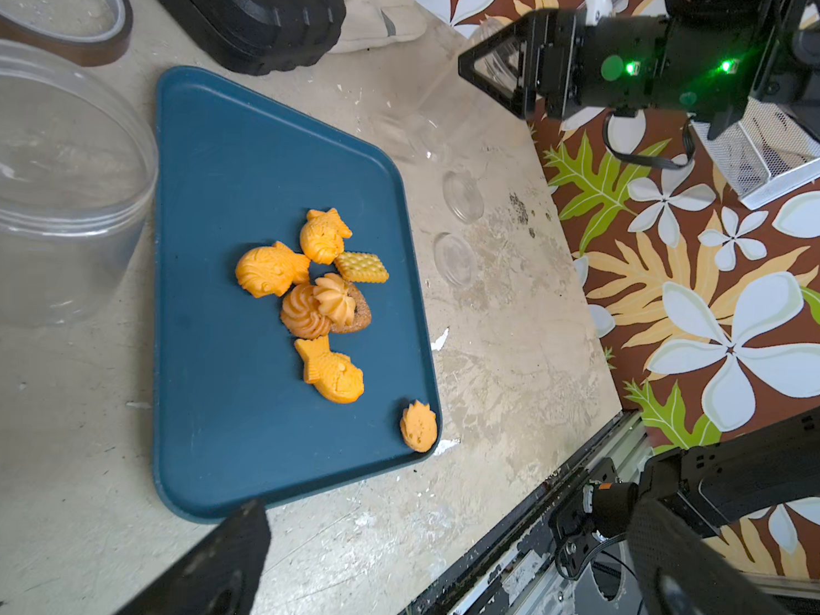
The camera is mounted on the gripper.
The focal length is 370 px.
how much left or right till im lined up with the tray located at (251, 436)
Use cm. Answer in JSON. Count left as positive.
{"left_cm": 13.2}
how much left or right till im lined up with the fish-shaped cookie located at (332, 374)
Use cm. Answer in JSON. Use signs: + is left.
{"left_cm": 9.0}
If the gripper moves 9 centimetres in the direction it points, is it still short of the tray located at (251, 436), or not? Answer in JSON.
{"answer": true}
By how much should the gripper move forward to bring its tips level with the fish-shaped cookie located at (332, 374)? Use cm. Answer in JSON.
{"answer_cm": 17.2}
